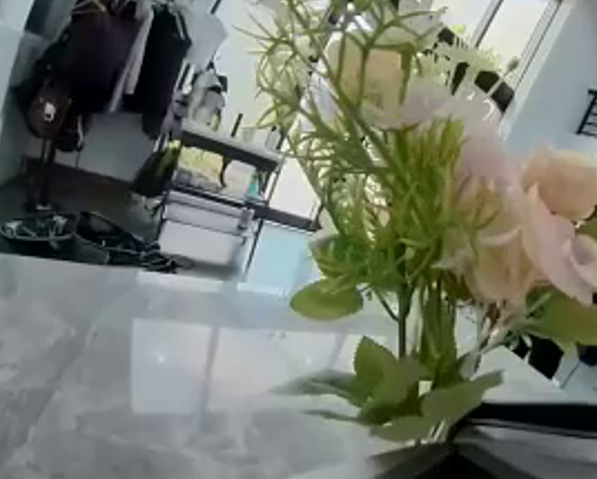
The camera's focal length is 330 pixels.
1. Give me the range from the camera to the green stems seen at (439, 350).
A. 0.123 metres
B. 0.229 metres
A
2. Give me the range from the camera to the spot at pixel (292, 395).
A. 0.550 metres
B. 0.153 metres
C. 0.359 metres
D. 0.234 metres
C
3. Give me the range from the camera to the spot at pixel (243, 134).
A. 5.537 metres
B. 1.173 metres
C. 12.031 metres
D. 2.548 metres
D
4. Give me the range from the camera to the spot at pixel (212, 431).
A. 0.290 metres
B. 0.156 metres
A
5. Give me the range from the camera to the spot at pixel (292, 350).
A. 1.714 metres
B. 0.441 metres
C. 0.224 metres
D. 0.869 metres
B
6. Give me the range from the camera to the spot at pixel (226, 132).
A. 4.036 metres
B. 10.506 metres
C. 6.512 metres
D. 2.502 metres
D
